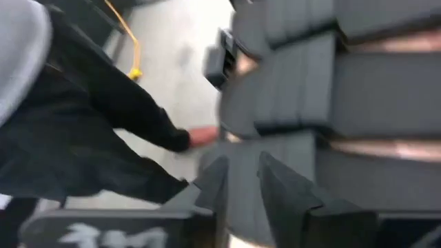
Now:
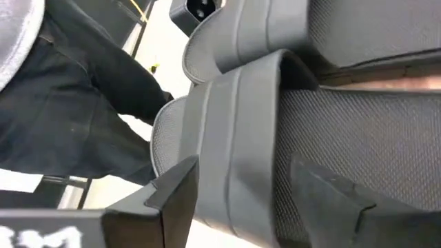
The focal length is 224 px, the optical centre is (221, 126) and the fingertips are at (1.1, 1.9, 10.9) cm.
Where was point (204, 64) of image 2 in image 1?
[238, 120]
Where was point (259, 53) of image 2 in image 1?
[291, 126]
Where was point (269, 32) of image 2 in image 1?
[301, 116]
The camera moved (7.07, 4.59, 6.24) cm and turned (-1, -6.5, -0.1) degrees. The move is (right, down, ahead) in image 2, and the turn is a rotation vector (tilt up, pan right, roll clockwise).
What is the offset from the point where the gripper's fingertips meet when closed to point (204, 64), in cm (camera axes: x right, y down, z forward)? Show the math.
Match in image 1: (238, 120)
Lens distortion: small
With the camera's turn undone = (238, 120) rotated by (1, 6.5, 0.1) degrees = (264, 116)
Shift in x = 264 - 204 = 60 px
Pixels from centre = 264 - 221 = 43 px
Depth = (focal length * move right - pixels from centre * move ahead) / shift = (224 * 7.07 - 43 * 6.24) / 60 = (1583.68 - 268.32) / 60 = 1315.36 / 60 = 21.9 cm
Right of the camera = (x - centre x) * depth / focal length = (204 - 221) * 21.9 / 224 = -1.7 cm
Down from the camera = (y - centre y) * depth / focal length = (64 - 126) * 21.9 / 224 = -6.1 cm
From the fingertips = (right, down, depth) - fingertips = (-1.7, -6.1, 21.9) - (1.1, 1.9, 10.9) = (-2.8, -8.0, 11.0) cm
Would the fingertips close on that exact spot? no
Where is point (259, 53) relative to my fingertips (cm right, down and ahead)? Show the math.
Match in image 1: (291, 126)
Lens distortion: small
With the camera's turn undone = (291, 126) rotated by (1, 6.5, 0.1) degrees = (320, 122)
Shift in y = 122 - 53 = 69 px
Pixels from centre = 122 - 126 = -4 px
Depth = (focal length * move down - pixels from centre * move ahead) / shift = (224 * 4.59 - (-4) * 6.24) / 69 = (1028.16 - (-24.96)) / 69 = 1053.12 / 69 = 15.3 cm
Right of the camera = (x - centre x) * depth / focal length = (259 - 221) * 15.3 / 224 = 2.6 cm
Down from the camera = (y - centre y) * depth / focal length = (53 - 126) * 15.3 / 224 = -5.0 cm
From the fingertips = (right, down, depth) - fingertips = (2.6, -5.0, 15.3) - (1.1, 1.9, 10.9) = (1.5, -6.9, 4.4) cm
Would the fingertips close on that exact spot? no
